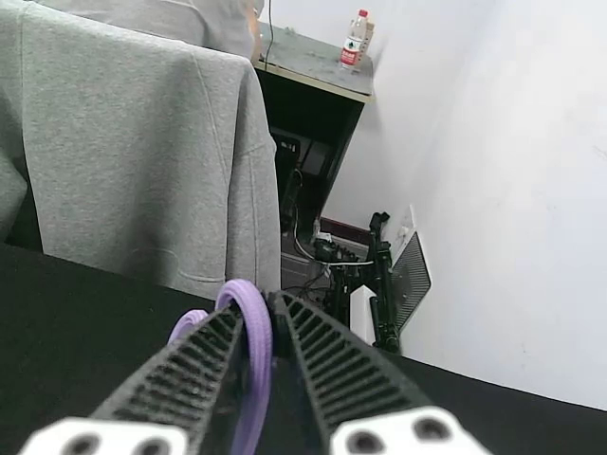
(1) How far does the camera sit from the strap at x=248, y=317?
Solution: 4.7 inches
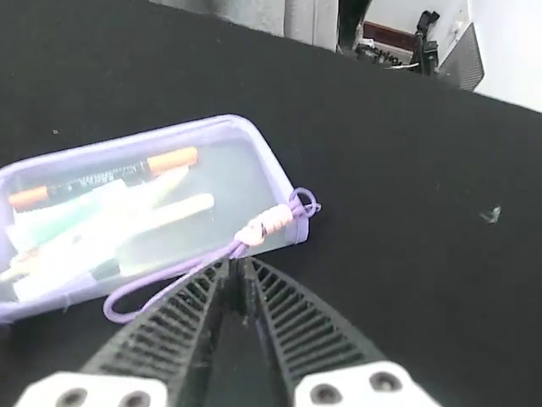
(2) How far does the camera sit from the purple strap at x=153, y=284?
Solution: 10.4 inches
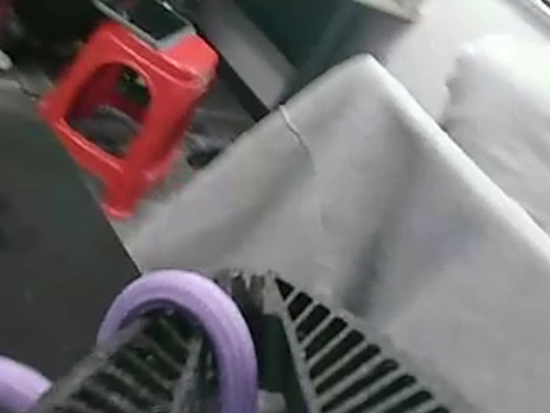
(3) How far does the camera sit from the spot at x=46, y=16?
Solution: 76.3 inches
